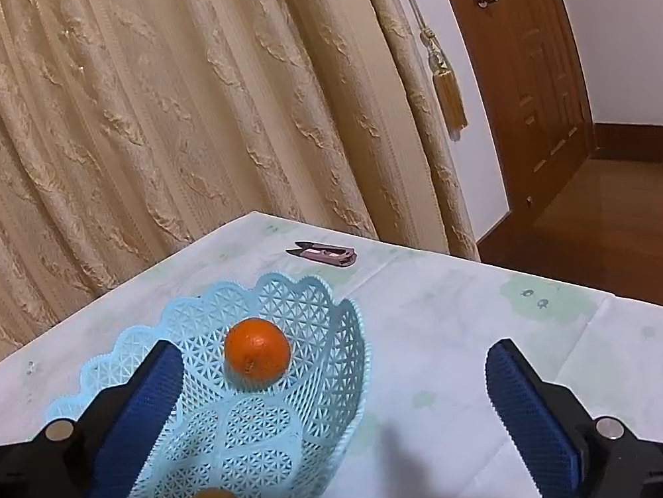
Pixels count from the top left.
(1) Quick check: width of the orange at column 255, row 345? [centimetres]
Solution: I'd say 4.0 centimetres.
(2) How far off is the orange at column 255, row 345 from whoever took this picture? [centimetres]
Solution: 22.6 centimetres, roughly.
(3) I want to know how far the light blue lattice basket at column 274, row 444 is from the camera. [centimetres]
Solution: The camera is 19.6 centimetres from the light blue lattice basket at column 274, row 444.
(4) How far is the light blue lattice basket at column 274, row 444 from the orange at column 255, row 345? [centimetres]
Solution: Estimated: 5.8 centimetres.
